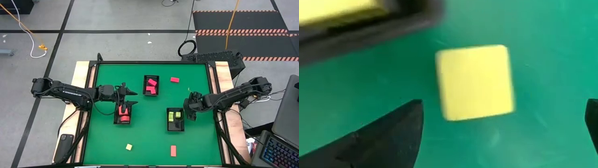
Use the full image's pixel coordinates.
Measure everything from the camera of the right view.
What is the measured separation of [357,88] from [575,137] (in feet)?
0.372

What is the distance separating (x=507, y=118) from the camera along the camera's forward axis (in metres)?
0.132

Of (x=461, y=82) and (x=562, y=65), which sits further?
(x=562, y=65)

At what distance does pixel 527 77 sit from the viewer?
0.130 meters

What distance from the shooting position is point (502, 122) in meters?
0.132

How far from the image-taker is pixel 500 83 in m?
0.093

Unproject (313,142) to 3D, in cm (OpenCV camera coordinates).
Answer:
(-6.2, 2.6, 13.0)

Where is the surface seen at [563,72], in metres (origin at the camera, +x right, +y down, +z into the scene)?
(0.060, -0.006, 0.131)

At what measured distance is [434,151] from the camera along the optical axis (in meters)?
0.132

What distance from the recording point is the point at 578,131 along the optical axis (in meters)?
0.135

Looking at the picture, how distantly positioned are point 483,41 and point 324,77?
0.076 meters

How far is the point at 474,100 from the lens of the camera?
0.093 metres

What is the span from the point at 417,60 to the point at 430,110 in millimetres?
25

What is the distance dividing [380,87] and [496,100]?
0.060 m

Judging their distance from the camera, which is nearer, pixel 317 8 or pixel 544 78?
pixel 317 8

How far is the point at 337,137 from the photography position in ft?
0.427

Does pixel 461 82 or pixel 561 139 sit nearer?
pixel 461 82
